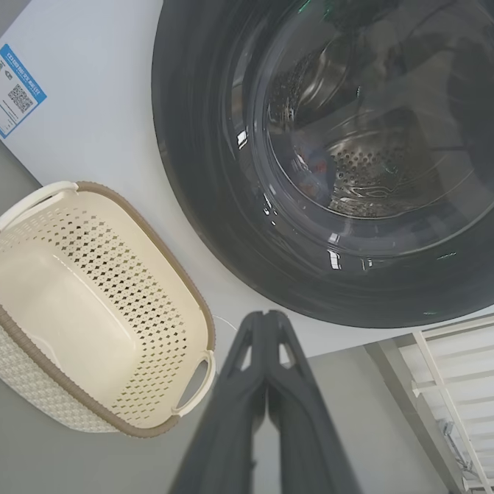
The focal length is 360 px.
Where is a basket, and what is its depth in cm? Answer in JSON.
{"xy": [78, 311], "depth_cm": 52.1}
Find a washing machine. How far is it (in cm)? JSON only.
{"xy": [385, 159], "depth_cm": 43.8}
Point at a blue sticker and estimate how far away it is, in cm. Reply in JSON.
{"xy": [6, 94], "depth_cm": 43.2}
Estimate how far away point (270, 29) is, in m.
0.353
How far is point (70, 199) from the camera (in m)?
0.434
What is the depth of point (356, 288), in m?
0.466
